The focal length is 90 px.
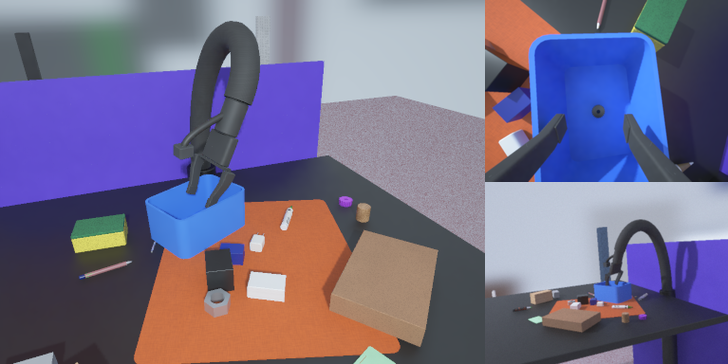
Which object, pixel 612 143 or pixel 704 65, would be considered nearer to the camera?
pixel 612 143

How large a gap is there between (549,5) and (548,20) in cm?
3.2

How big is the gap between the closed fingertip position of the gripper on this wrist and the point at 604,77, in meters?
0.10

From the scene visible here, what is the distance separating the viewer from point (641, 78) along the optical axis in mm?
130

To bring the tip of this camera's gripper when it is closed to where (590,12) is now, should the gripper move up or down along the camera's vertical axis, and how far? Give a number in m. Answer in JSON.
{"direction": "up", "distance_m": 0.199}

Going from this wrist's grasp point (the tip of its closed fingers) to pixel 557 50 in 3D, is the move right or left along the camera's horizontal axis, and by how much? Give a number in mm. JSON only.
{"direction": "left", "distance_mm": 48}

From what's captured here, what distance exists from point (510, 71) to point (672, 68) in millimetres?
296

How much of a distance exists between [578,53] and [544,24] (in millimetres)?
126

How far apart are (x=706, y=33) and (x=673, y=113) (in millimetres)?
208

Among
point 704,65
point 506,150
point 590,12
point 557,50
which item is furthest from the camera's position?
point 704,65

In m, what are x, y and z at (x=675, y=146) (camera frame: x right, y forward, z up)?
(0.146, 0.194, -0.116)

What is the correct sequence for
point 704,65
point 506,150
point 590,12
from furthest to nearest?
point 704,65
point 590,12
point 506,150

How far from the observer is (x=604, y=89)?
7.15 inches

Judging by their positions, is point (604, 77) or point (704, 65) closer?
point (604, 77)

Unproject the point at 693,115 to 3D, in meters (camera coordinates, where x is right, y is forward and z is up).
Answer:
(0.191, 0.203, -0.053)

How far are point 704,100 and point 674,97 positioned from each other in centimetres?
7.6

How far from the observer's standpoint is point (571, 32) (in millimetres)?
187

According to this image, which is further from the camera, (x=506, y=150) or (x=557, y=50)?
(x=506, y=150)

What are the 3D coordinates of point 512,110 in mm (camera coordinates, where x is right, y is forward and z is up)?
(-142, 140, -30)

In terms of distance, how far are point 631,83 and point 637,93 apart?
26 mm

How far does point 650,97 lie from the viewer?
113 millimetres

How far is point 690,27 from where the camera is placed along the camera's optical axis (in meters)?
0.22

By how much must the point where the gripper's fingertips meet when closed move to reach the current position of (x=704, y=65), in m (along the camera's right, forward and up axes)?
(0.239, 0.111, 0.094)

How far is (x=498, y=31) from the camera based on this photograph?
0.17 metres

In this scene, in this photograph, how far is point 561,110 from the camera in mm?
146

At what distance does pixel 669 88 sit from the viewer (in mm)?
202

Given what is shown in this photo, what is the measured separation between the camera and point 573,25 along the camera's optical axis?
0.619 ft
